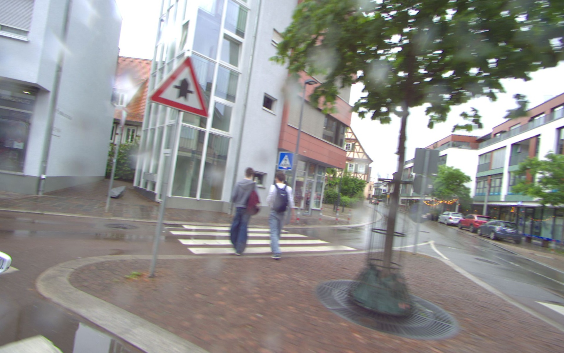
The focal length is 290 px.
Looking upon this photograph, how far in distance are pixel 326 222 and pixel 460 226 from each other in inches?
735

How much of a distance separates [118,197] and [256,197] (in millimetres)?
8492

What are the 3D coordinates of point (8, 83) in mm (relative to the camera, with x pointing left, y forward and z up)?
(8685, 9181, 3082)

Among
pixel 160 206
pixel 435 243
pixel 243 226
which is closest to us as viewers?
pixel 243 226

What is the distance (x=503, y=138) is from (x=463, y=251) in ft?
91.9

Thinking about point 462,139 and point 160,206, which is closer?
point 160,206

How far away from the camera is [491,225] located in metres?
21.3

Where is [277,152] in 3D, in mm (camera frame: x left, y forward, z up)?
(303, 14839, 1554)

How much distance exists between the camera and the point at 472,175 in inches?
1511

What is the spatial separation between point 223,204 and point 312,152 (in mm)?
6060

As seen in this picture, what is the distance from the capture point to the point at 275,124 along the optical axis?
14399 mm

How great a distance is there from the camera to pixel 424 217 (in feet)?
28.4

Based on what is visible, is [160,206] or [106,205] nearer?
[106,205]

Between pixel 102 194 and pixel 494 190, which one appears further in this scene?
pixel 494 190

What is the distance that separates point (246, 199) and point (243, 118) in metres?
7.60

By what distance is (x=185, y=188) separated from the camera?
13.7 m

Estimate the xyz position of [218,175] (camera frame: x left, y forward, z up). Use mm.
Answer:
(3303, 14729, 424)

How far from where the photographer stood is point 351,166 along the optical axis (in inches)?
1891

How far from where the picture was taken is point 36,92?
939 cm

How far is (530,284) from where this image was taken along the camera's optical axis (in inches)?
283

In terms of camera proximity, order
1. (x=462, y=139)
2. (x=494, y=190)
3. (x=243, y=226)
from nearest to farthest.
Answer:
(x=243, y=226) → (x=494, y=190) → (x=462, y=139)

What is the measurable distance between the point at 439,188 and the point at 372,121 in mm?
32759

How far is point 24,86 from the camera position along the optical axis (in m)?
9.36
